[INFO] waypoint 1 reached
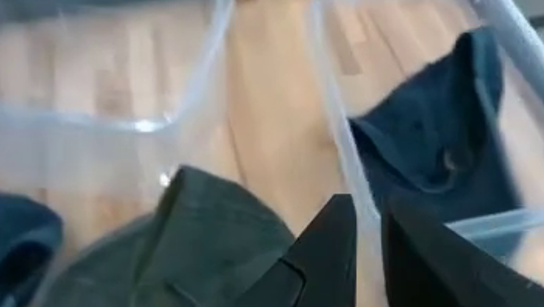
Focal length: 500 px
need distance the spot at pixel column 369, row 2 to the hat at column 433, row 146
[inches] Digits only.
12.5

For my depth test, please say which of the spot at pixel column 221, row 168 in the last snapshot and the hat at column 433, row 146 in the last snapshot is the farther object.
spot at pixel column 221, row 168 in the last snapshot

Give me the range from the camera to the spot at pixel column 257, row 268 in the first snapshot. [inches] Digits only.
17.2

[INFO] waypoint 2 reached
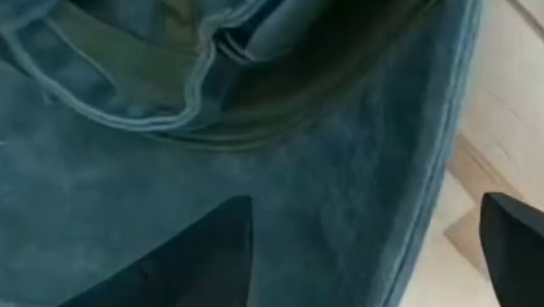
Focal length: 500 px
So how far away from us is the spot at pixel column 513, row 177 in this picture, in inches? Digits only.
5.6

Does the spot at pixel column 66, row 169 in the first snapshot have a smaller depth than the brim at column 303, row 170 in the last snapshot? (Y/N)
N

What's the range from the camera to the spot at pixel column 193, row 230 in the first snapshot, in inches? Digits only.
18.2

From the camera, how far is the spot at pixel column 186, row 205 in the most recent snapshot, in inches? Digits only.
6.2

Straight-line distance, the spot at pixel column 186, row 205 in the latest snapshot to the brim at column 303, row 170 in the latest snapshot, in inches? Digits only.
1.6

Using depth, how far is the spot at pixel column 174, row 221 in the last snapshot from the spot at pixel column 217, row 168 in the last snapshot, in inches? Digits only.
0.8

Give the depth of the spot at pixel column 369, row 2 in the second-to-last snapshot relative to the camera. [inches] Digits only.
26.4

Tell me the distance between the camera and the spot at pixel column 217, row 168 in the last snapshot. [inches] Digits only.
6.1

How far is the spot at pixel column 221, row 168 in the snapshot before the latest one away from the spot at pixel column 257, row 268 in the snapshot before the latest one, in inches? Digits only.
5.0

